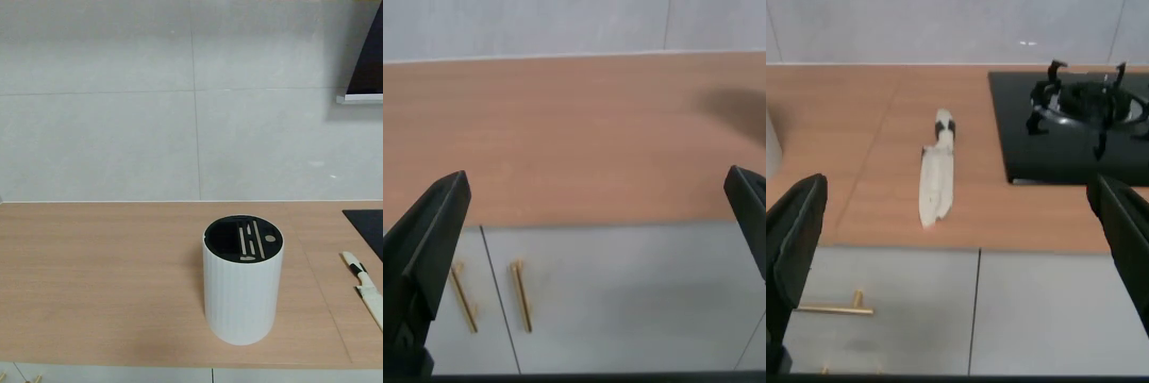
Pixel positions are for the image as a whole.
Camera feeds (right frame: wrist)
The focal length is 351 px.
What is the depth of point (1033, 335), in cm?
55.6
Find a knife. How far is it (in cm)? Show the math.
Location: (937, 179)
Opposite edges: (920, 168), (953, 169)
Size in pixels = sqrt((953 - 920)^2 + (169 - 168)^2) = 33 px
Physical size: about 3.9 cm
Distance from the camera = focal length * physical size / size in pixels = 351 * 3.9 / 33 = 41.5 cm
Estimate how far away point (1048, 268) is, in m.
0.432
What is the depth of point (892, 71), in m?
0.708
